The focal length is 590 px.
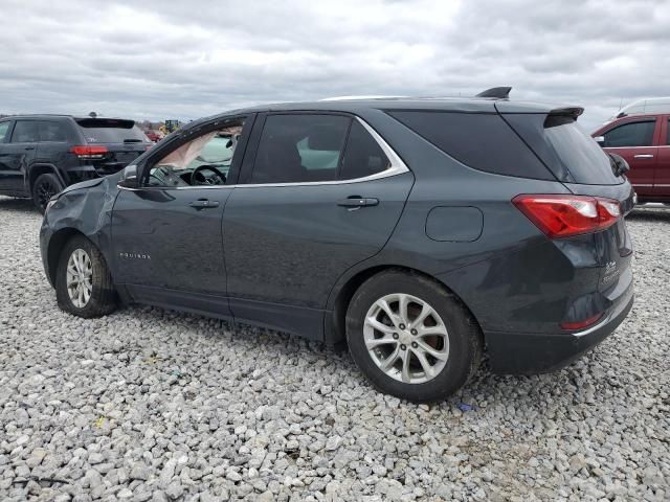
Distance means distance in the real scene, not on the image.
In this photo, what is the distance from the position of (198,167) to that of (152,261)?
75 cm

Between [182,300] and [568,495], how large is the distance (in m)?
2.68

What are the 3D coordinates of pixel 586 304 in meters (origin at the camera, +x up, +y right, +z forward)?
(-0.26, 1.21, 2.84)

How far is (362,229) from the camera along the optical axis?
316 centimetres

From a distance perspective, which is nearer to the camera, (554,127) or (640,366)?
(554,127)

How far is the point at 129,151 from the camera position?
996 cm

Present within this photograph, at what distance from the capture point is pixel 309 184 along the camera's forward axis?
3436 millimetres

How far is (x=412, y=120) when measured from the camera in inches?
127

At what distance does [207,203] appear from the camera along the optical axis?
380cm

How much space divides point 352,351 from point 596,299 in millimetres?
1321

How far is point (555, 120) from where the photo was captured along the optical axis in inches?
122

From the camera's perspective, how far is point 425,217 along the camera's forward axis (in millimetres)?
3000

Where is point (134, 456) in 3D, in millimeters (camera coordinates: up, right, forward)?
(-971, -946, 2791)

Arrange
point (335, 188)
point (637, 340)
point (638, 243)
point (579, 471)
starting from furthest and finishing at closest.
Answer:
point (638, 243), point (637, 340), point (335, 188), point (579, 471)

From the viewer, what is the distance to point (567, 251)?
2.75 meters

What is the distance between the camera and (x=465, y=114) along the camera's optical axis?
3109 mm

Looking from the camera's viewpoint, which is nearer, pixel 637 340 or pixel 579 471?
pixel 579 471

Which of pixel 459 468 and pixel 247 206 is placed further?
pixel 247 206

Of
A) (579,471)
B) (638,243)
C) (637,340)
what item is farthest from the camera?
(638,243)

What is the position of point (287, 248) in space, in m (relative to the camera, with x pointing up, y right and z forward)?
(0.02, -0.28, 3.47)

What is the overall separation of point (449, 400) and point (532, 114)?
5.27 ft

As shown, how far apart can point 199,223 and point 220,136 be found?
28.2 inches

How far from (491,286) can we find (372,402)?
97 cm
